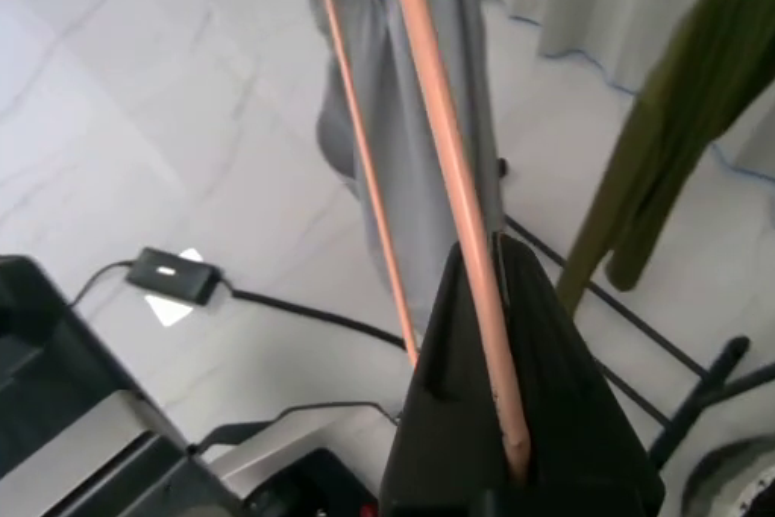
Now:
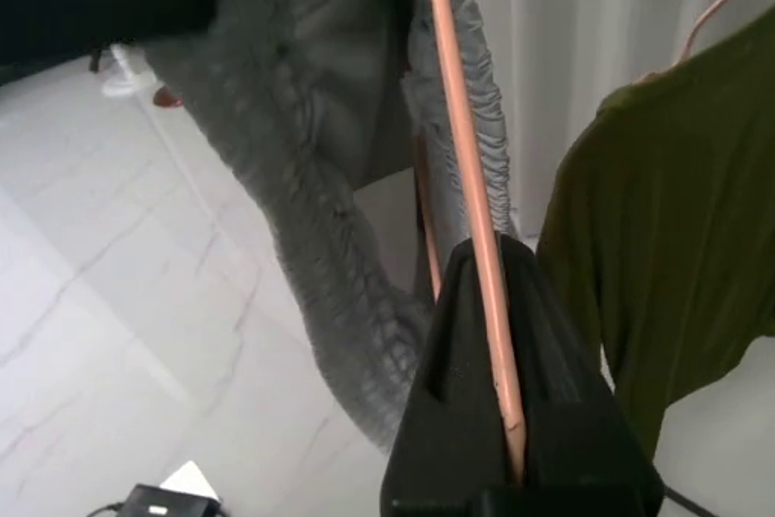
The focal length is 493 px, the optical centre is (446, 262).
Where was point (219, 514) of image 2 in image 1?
[221, 282]
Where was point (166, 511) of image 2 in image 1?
[173, 272]
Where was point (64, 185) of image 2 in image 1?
out of view
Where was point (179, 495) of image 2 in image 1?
[184, 261]
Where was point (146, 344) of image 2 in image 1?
[143, 121]
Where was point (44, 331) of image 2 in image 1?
[36, 94]
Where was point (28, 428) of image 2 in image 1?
[34, 187]
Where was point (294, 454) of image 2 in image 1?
[290, 240]
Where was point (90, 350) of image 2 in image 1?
[86, 120]
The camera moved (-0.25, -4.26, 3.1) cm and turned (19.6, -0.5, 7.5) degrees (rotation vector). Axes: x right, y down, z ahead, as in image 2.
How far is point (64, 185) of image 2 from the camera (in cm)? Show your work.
Match in image 1: out of view, so can't triangulate
Depth by eye ≈ 231.9 cm
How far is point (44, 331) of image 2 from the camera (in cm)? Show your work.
Match in image 1: (36, 94)
Lens distortion: too large to triangulate
Depth by eye ≈ 161.0 cm
